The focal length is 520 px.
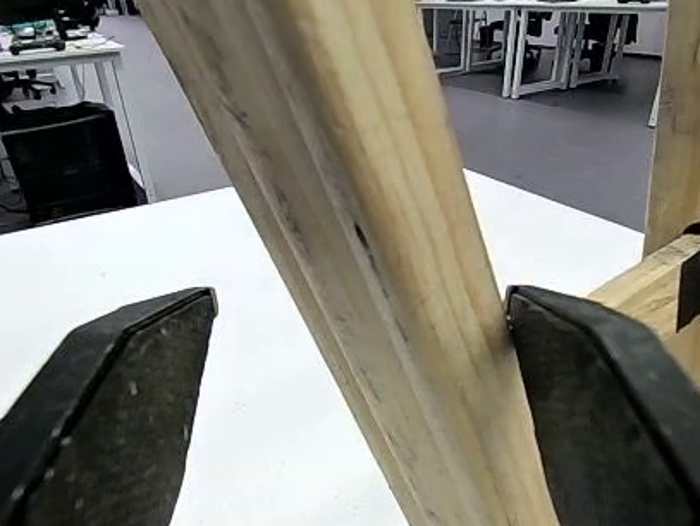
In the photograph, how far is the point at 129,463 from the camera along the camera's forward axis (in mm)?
69

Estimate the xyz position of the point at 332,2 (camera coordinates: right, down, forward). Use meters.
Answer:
(-0.002, -0.034, 0.068)

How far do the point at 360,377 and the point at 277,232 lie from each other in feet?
0.113

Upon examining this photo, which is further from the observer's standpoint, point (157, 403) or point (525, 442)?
point (525, 442)

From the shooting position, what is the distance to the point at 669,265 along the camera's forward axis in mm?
151

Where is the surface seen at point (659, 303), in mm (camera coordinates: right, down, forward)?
(89, 12, 148)

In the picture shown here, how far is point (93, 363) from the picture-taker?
0.218ft

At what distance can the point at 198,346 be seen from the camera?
0.093 meters

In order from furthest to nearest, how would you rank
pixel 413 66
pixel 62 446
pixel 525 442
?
1. pixel 525 442
2. pixel 413 66
3. pixel 62 446

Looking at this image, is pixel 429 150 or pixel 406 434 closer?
pixel 429 150

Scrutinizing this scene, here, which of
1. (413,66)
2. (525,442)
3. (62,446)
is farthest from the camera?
(525,442)

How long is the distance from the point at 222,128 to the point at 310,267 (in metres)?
0.028

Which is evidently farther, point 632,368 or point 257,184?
point 257,184

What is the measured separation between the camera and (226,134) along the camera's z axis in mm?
89

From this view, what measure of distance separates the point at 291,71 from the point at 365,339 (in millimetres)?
49

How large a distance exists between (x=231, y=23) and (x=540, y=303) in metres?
0.062

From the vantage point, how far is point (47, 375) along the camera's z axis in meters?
0.066

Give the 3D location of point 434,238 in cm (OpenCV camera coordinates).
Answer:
(1.4, -0.4, 8.3)

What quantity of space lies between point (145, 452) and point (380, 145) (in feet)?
0.179

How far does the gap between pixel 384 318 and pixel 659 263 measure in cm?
10.8

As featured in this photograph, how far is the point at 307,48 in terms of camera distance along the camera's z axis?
0.225 ft

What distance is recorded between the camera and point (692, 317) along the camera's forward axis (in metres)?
0.168

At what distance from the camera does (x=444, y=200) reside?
83 millimetres
